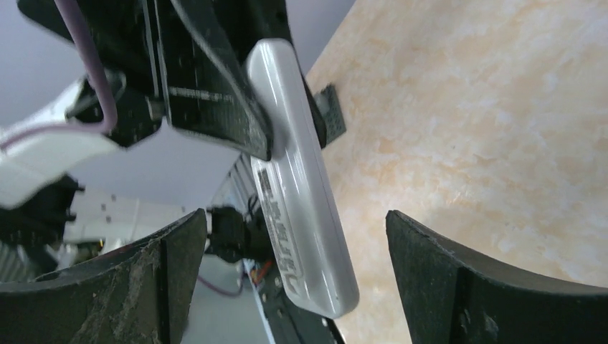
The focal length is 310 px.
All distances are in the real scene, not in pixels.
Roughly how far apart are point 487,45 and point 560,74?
0.338 feet

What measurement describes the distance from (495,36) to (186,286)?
47.3cm

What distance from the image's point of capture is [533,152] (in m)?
0.33

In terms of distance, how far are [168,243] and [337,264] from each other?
0.07 meters

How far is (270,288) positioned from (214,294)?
22.3 centimetres

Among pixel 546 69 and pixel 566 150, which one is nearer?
pixel 566 150

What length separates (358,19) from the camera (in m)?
0.64

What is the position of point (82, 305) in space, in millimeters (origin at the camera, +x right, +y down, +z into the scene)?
(-46, 27, 64)

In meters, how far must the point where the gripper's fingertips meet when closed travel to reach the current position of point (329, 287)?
0.04

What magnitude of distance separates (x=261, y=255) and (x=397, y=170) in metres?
0.30

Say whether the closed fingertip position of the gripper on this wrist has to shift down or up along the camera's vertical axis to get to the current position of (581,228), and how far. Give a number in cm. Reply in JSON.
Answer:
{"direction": "down", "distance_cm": 3.1}

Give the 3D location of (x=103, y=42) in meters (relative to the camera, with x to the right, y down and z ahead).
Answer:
(-0.143, -0.094, 0.218)

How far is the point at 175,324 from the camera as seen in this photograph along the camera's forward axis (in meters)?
0.11

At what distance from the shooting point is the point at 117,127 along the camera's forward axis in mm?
272

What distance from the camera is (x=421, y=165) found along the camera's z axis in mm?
430

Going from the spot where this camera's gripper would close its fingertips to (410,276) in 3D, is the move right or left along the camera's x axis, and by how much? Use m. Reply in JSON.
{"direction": "right", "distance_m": 0.044}

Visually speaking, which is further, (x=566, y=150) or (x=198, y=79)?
(x=566, y=150)

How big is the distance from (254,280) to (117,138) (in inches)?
16.12

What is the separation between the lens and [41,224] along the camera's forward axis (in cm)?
37.9

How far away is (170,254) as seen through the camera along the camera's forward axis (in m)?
0.11

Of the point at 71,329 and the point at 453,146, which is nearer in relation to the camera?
the point at 71,329

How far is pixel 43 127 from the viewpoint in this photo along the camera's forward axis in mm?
283

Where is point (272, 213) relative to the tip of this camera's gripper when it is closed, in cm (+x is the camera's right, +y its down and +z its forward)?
(-1.2, -0.2, 0.2)

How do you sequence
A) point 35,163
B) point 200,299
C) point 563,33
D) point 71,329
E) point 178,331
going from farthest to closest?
point 200,299 > point 563,33 > point 35,163 > point 178,331 > point 71,329

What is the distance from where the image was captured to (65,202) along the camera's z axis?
40.9cm

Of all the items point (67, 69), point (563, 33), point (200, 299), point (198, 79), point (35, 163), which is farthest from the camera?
point (200, 299)

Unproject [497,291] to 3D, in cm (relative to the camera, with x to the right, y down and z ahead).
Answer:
(4.1, 2.5, 6.5)
